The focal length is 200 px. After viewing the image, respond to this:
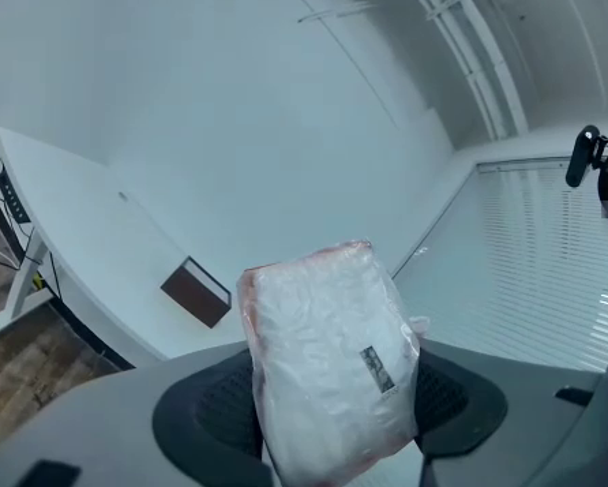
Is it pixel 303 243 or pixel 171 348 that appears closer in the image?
pixel 171 348

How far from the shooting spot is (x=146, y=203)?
0.874 meters

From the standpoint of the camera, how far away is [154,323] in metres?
0.452

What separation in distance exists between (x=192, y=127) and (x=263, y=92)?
1.320ft

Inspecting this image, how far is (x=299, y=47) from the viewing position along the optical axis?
0.913m

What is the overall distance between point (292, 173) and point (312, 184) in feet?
0.414

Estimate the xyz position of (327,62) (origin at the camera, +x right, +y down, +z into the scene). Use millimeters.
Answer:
(116, -1081, 975)

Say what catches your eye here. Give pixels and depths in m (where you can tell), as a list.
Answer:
- packet (330, 364)
- container (196, 292): 0.623 m

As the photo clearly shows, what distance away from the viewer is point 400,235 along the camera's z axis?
45.49 inches

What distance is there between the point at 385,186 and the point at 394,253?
44.6 cm

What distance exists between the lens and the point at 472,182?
1.021 meters

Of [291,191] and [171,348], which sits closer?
[171,348]

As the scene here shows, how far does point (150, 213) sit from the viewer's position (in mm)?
887

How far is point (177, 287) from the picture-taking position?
0.602 metres

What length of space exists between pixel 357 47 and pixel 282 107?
2.380 feet

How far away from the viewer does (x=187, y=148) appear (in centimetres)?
88.4

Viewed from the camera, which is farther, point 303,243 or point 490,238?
point 303,243

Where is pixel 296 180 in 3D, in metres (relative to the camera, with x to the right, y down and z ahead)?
(-0.043, -0.332, 1.064)
